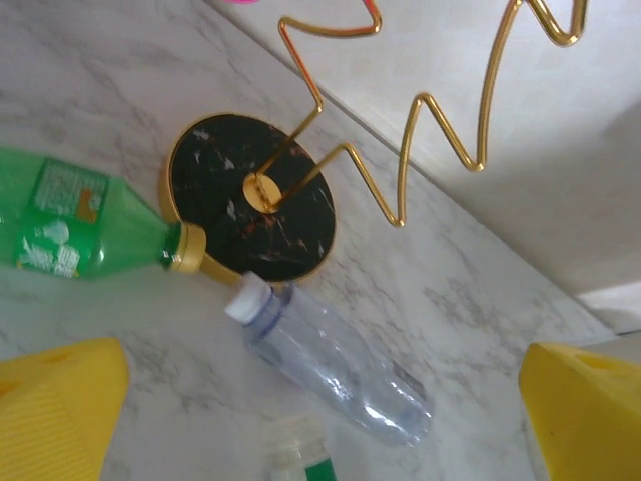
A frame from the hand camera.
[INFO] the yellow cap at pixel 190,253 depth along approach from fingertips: 13.5 centimeters.
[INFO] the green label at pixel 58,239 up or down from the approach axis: Down.
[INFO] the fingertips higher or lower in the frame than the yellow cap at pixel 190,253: Lower.
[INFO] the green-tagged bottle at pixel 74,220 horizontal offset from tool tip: 12.3 centimeters to the left.
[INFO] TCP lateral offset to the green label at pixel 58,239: 13.0 centimeters to the left.
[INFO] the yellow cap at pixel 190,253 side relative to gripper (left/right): Left.
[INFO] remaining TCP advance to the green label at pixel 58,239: 9.4 centimeters.
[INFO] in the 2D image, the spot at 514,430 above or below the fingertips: Below.
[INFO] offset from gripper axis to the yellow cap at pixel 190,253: 8.2 centimeters to the left, then 5.3 centimeters down.
